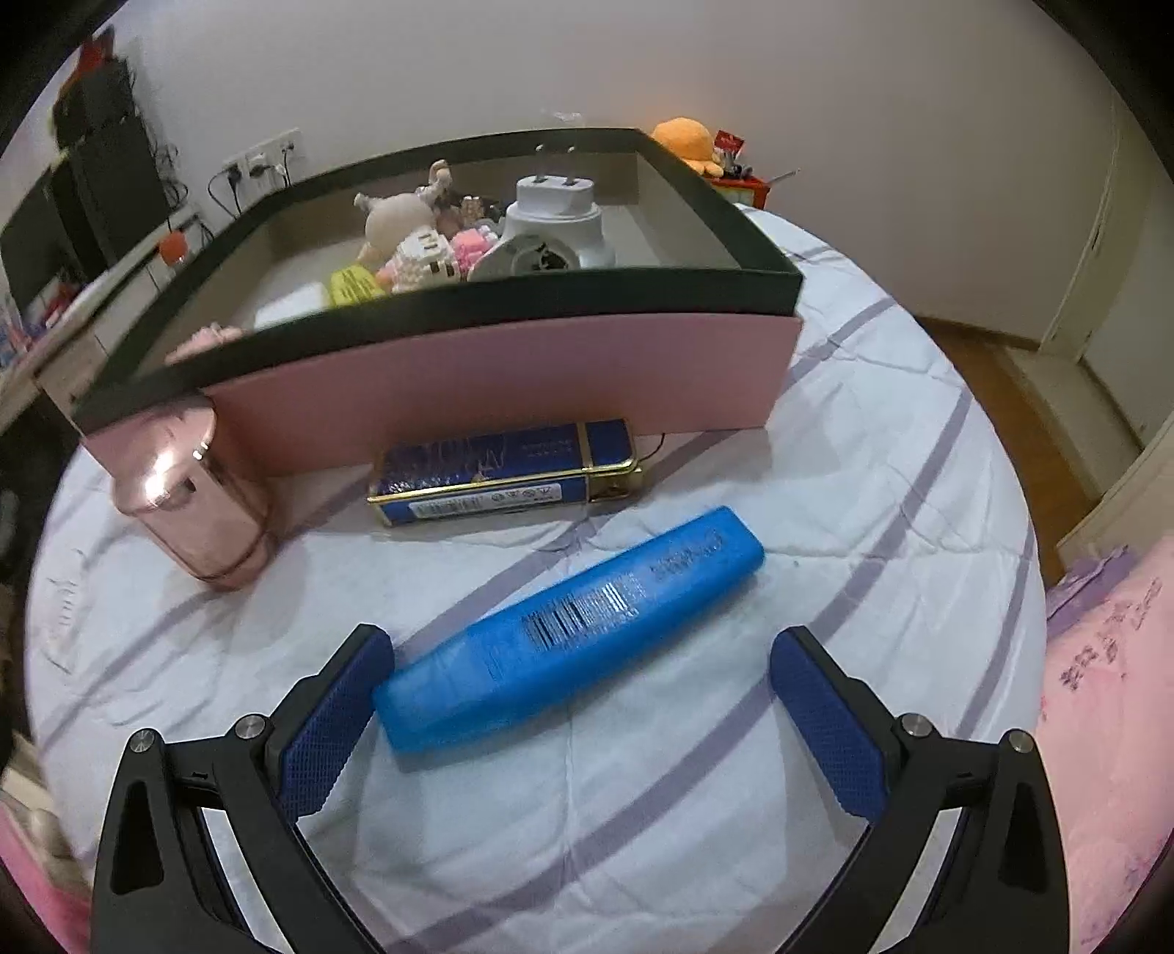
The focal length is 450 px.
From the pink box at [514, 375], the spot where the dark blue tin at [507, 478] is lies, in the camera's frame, 0.1 in to the left, 1.1 in down and 0.2 in forward.
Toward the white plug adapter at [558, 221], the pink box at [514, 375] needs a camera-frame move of 0.4 in to the right, 2.7 in up and 0.9 in forward.
